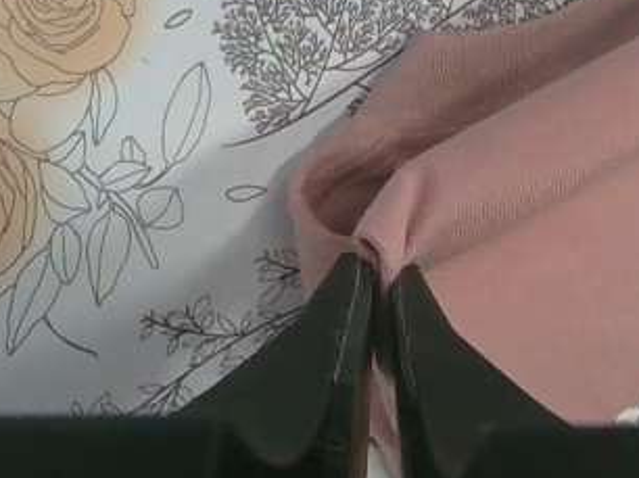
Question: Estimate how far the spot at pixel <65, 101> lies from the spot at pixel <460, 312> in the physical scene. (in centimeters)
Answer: About 9cm.

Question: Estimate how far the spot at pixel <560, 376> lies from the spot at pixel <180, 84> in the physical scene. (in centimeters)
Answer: About 10cm.

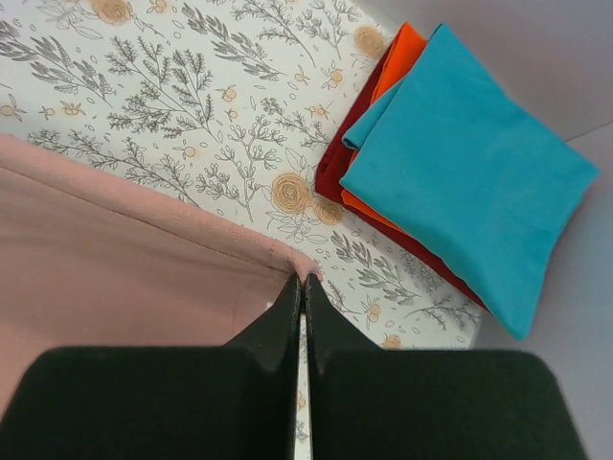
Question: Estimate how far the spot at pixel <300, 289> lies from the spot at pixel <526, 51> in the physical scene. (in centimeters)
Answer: About 44cm.

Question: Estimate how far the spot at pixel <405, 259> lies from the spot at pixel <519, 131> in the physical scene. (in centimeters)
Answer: About 16cm.

